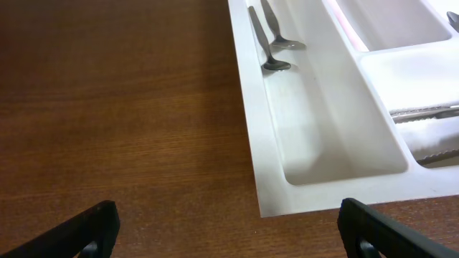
Prompt: sideways + vertical offset from gripper axis to the spoon at 276,65
Measure in mm. A rough figure will do. Return JSON. Positive means right and up.
Response: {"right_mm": 49, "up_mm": 24}

Prompt: What's the approach distance from the fingertips to the spoon at 276,65 (mm)? A rough figure will do. Return JSON.
Response: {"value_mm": 183}

